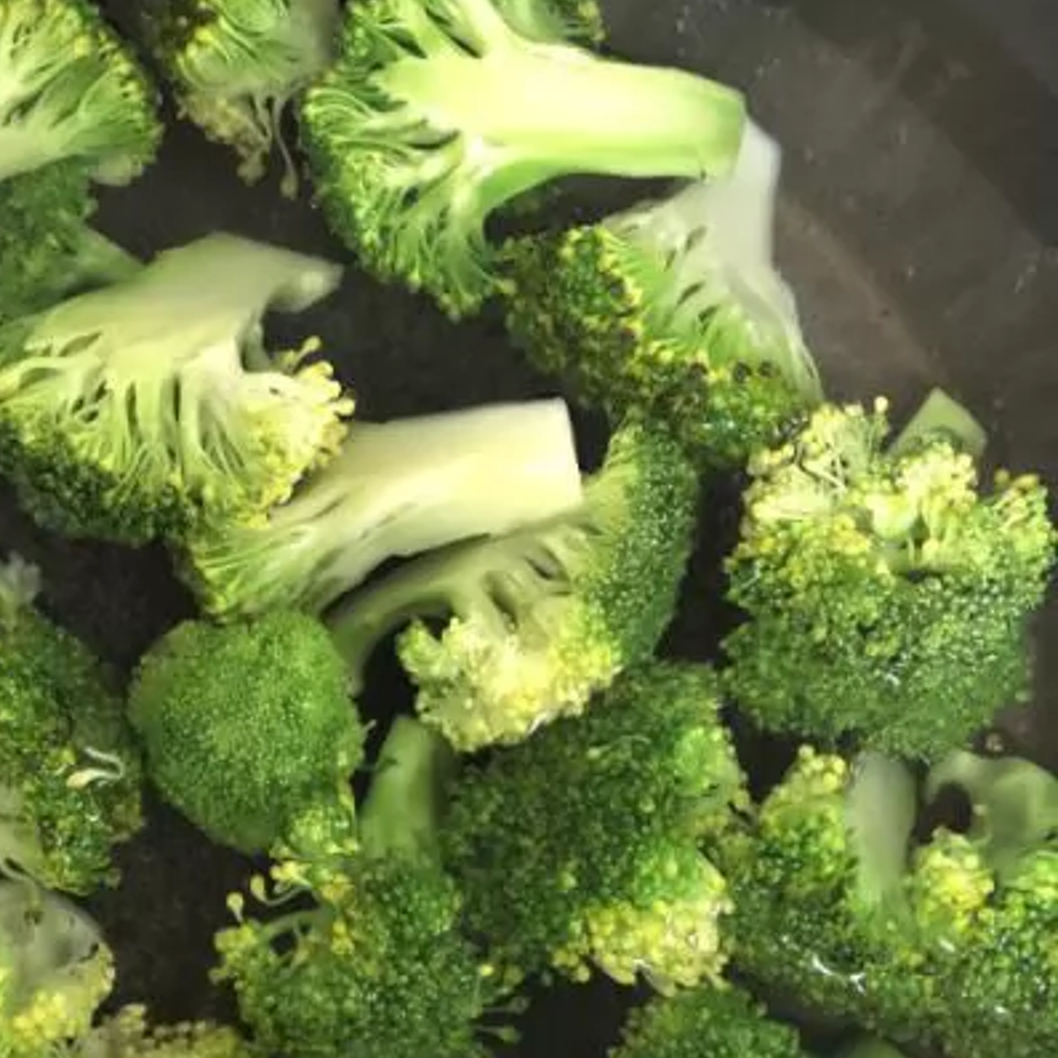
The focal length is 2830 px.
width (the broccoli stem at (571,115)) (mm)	19
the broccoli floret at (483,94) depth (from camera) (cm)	41.9
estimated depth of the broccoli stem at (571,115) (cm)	42.3
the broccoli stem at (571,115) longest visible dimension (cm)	5.3
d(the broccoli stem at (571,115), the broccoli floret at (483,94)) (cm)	1.4
